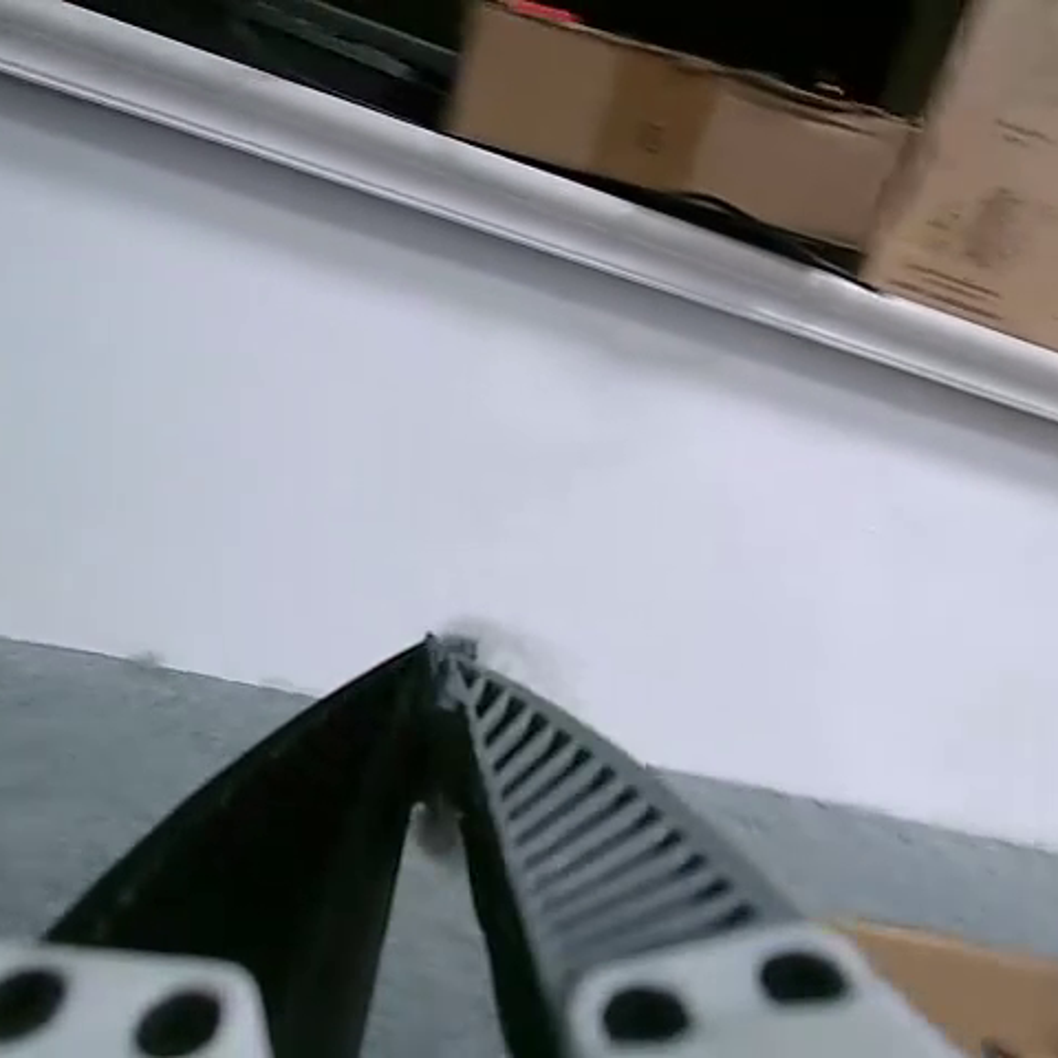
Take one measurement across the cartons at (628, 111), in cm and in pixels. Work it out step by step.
Physical span: about 19.3 cm
Edges: (466, 63), (880, 186)
Span in the image = sqrt((880 - 466)^2 + (186 - 63)^2) = 432 px
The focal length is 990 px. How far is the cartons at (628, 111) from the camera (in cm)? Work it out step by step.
Distance from the camera = focal length * physical span / span in the image = 990 * 19.3 / 432 = 44.2 cm
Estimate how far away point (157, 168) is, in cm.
39.7
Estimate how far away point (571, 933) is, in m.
0.09
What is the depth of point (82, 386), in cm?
41.9
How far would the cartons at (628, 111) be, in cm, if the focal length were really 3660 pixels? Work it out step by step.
Distance from the camera = focal length * physical span / span in the image = 3660 * 19.3 / 432 = 163.5 cm
